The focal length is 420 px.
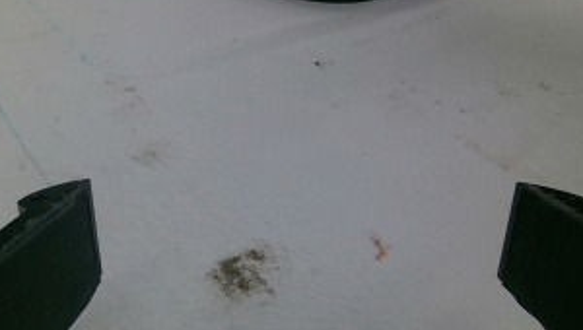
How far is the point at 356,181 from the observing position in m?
0.20

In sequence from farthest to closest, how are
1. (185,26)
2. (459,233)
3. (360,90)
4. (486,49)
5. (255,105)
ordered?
1. (486,49)
2. (185,26)
3. (360,90)
4. (255,105)
5. (459,233)

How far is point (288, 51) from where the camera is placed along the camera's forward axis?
0.28 metres

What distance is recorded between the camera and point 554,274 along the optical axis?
0.283ft

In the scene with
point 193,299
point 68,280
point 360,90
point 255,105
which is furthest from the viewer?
point 360,90

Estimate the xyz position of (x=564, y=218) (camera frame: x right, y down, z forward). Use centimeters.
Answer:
(5.2, 1.0, 8.4)

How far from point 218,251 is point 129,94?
4.40 inches

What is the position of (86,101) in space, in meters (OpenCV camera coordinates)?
(-0.107, -0.033, 0.212)

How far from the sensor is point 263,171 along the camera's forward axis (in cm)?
19.3

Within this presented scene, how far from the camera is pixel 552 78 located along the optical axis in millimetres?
293

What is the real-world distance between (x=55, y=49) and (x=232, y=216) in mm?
165

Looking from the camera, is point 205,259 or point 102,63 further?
point 102,63

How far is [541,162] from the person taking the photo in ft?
0.74

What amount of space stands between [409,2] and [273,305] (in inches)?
11.81

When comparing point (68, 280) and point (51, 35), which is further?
point (51, 35)

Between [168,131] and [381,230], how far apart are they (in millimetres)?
110

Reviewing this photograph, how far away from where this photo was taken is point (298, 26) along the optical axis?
302 mm

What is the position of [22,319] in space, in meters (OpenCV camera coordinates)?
(-0.040, 0.023, 0.059)

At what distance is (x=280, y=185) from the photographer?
0.19 m

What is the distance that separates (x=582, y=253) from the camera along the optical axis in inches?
3.17

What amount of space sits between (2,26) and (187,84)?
5.27 inches

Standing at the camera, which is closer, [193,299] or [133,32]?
[193,299]

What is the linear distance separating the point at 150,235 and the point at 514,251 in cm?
12.1
